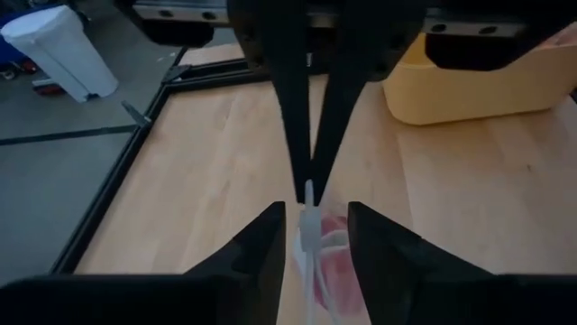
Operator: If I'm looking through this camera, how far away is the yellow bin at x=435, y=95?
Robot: Estimated at 39.7cm.
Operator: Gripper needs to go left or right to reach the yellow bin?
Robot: Hmm, right.
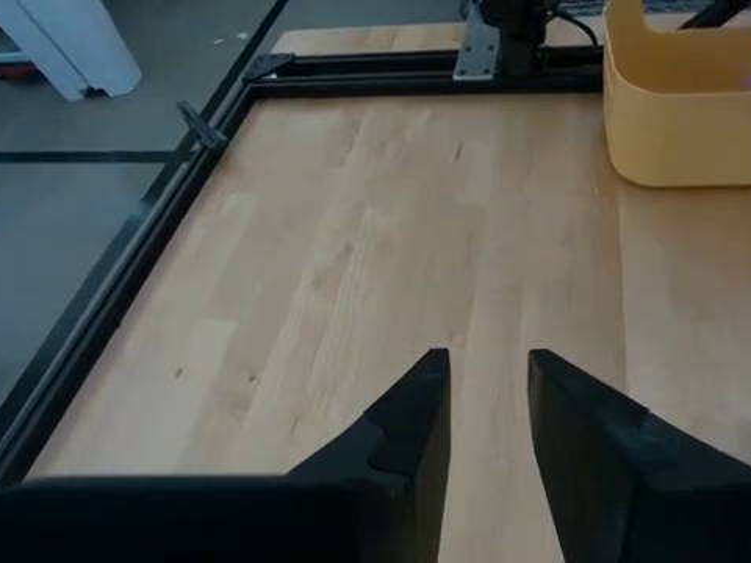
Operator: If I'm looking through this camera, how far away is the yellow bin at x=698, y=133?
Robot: Estimated at 44.2cm.
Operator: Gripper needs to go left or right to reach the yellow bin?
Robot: Hmm, right.
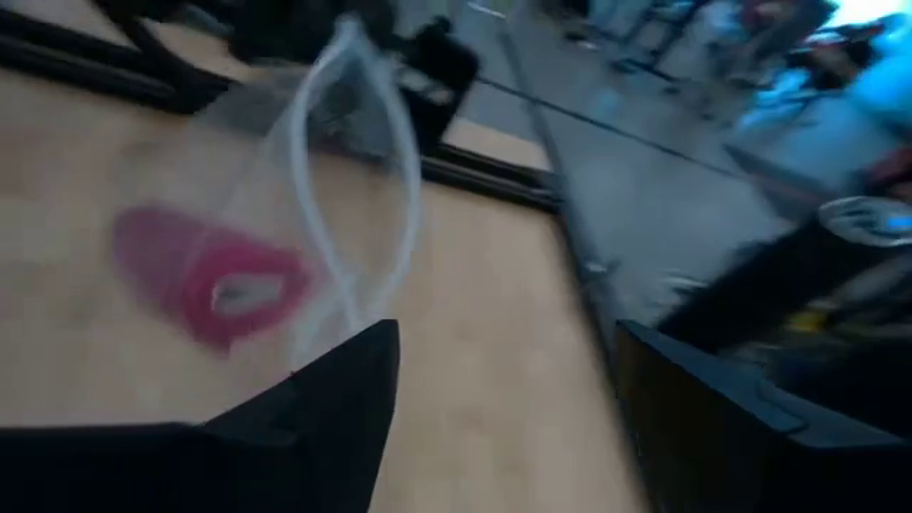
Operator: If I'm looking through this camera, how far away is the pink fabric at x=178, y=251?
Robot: Estimated at 42.2cm.
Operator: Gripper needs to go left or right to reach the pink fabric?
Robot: Hmm, left.
